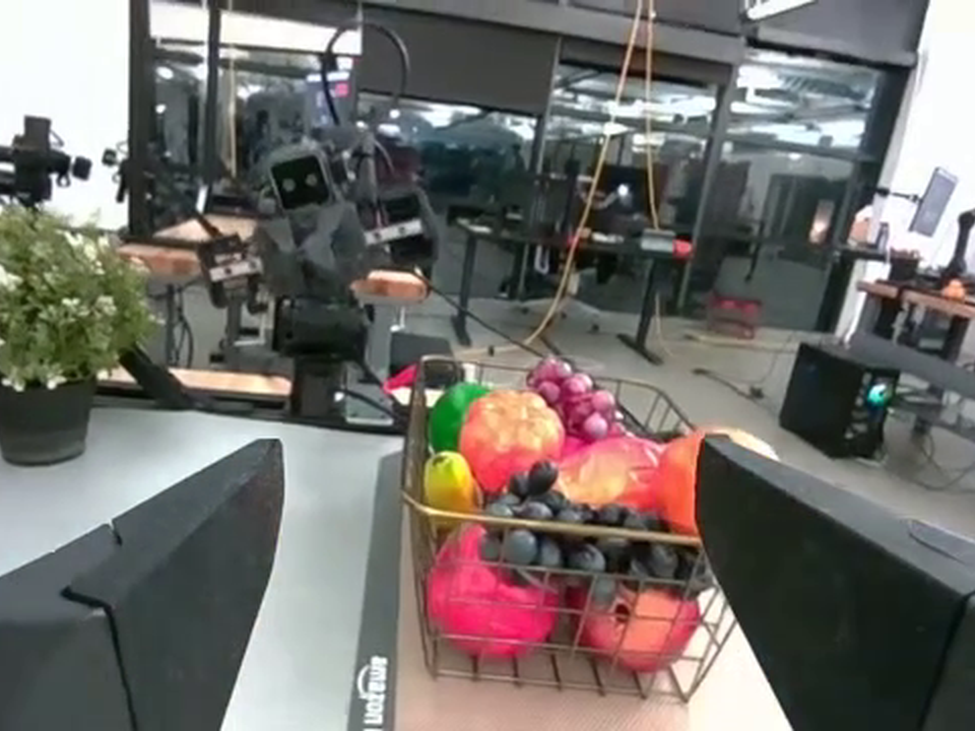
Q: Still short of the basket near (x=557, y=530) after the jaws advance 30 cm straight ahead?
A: Nope.
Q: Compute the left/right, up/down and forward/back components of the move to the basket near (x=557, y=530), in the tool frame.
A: The gripper should go 4.8 cm to the right, 14.3 cm down and 18.7 cm forward.
